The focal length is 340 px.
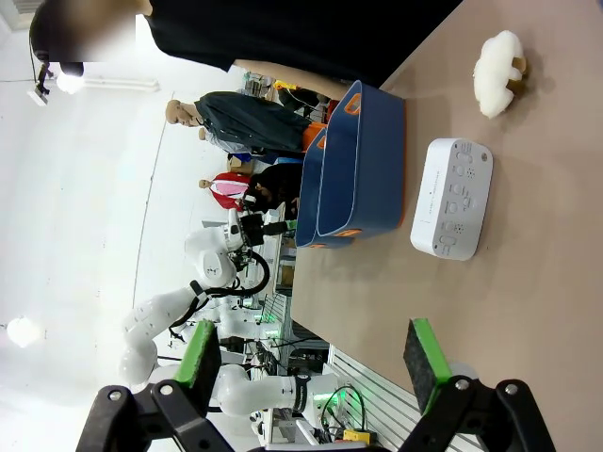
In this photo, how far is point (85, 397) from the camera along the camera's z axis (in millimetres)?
3694

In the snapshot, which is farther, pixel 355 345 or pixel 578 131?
pixel 355 345

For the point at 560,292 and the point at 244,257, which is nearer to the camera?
the point at 560,292

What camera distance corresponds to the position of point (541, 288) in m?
0.266

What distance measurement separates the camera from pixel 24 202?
3659mm

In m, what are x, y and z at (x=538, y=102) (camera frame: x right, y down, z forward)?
(0.250, -0.138, 0.282)

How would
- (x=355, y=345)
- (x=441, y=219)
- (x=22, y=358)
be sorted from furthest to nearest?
(x=22, y=358)
(x=355, y=345)
(x=441, y=219)

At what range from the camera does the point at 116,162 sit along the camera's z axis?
14.284ft

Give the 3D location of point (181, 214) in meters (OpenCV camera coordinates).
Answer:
(-1.758, -0.264, 4.764)

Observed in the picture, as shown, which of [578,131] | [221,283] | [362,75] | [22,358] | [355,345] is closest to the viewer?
[578,131]

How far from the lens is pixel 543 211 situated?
275mm

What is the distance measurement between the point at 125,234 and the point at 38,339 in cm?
202.9

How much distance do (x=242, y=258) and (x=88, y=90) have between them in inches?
196.47

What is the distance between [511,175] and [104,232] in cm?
486.8

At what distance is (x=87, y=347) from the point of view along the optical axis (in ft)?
12.629

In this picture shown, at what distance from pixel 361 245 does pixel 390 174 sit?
0.209m

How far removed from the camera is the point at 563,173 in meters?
0.251

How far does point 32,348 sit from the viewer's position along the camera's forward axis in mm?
3466

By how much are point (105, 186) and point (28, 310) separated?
2.099 m

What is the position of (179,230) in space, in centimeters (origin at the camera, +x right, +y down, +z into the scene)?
(-176.7, -3.1, 471.4)

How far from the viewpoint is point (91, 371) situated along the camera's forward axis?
381.5cm

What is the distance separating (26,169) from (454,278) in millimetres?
5372
